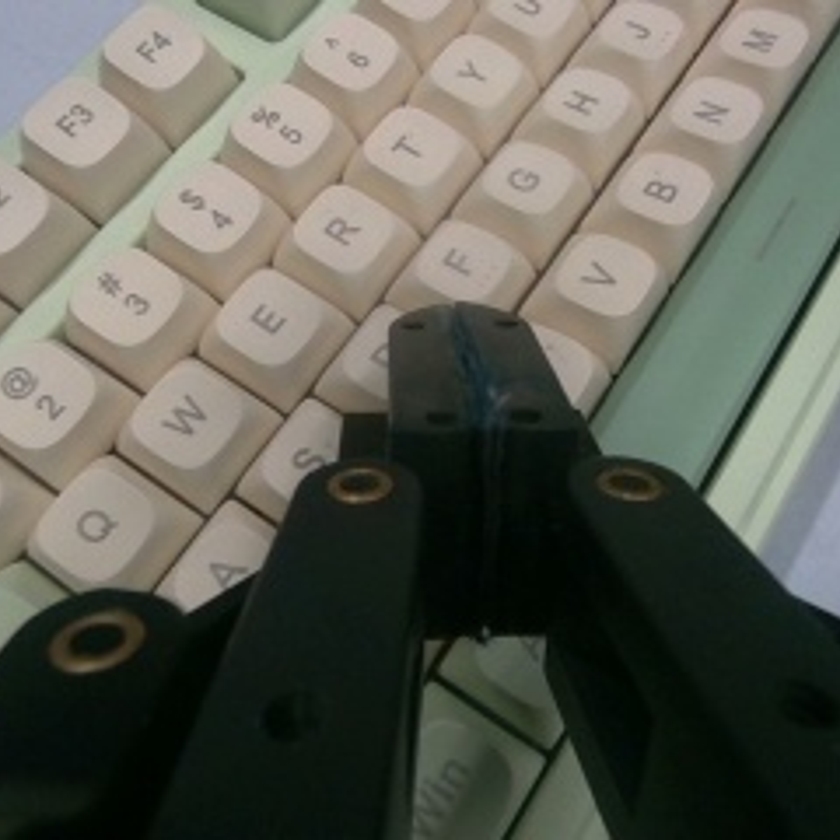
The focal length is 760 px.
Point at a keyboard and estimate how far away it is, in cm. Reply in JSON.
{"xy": [652, 173], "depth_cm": 12.1}
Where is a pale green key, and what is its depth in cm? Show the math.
Pixel: (705, 355)
Edge pixels: (731, 198), (828, 254)
Apparent size = √((828 - 731)² + (254 - 198)²) = 112 px
Real size ≈ 1.7 cm
Distance = focal length · real size / apparent size = 760 · 1.7 / 112 = 11.5 cm
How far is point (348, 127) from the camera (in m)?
0.127
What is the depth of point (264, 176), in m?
0.121
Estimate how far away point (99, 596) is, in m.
0.066
